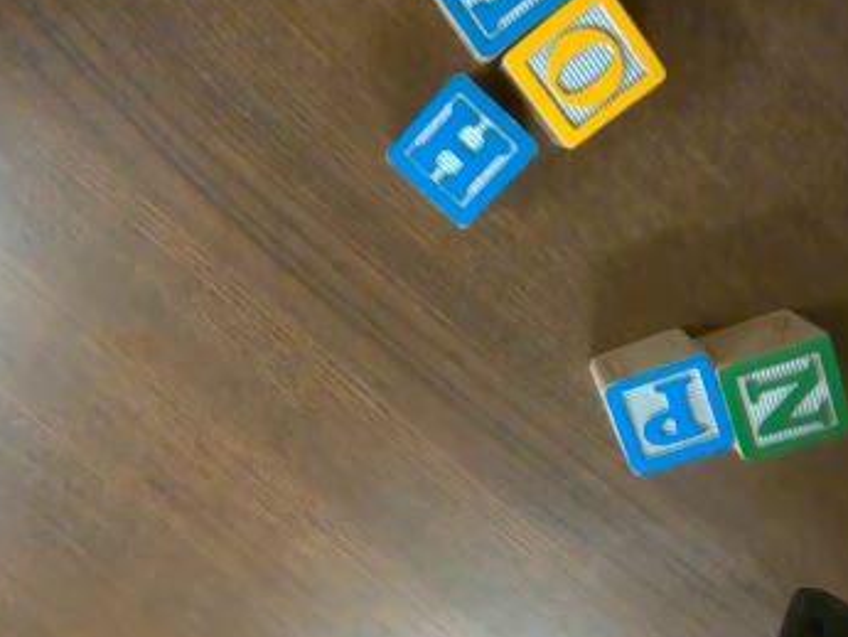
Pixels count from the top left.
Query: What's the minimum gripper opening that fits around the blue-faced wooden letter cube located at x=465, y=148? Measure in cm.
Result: About 3.0 cm.
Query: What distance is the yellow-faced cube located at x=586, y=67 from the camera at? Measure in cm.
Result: The depth is 20.5 cm.
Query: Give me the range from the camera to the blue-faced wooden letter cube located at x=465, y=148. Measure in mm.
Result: 215 mm.
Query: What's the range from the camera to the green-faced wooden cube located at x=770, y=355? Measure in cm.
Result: 21.7 cm or so.
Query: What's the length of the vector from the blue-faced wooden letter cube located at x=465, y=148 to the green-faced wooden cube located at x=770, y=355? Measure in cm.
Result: They're about 10.1 cm apart.
